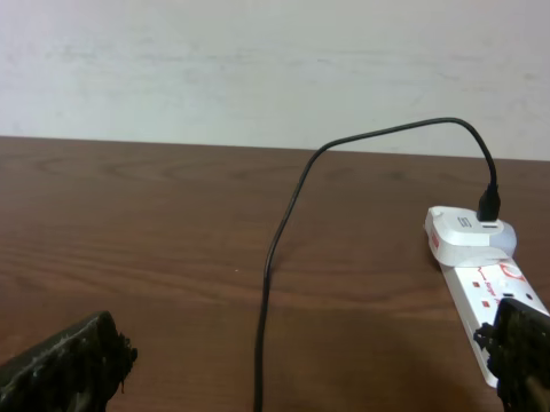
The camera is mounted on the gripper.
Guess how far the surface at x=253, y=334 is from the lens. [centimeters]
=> 30.2
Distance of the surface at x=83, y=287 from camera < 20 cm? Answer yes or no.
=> no
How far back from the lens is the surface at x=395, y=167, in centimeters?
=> 55.2
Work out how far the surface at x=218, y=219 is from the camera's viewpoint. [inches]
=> 17.5
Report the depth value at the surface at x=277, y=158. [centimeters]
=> 58.8
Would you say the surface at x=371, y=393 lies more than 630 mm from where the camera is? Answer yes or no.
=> no
